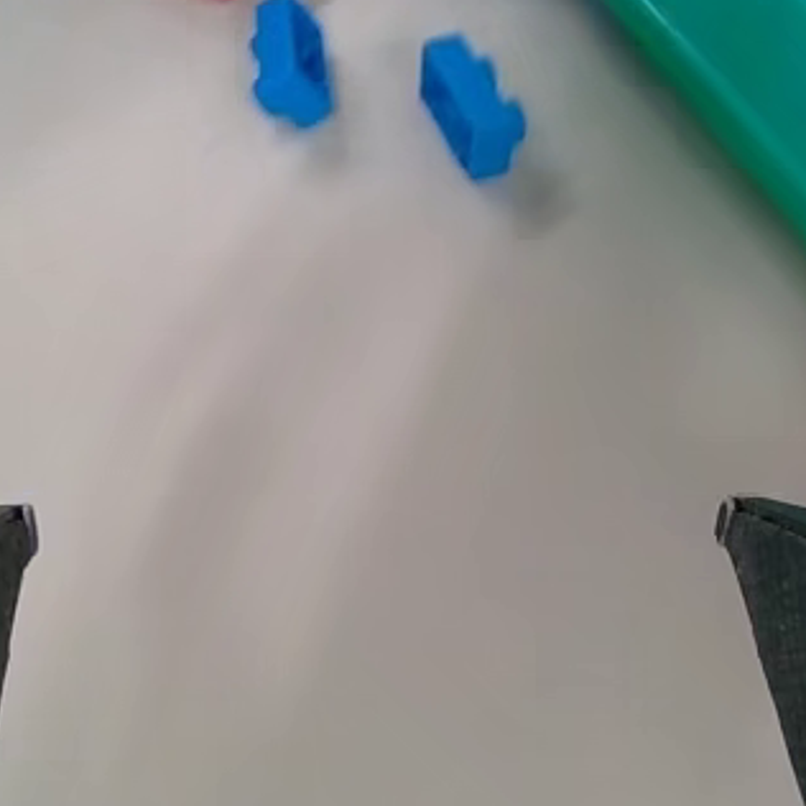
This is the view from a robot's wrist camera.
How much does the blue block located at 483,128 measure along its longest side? 3.2 cm
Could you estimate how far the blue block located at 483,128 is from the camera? 20.6 cm
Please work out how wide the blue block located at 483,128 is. 1.5 cm
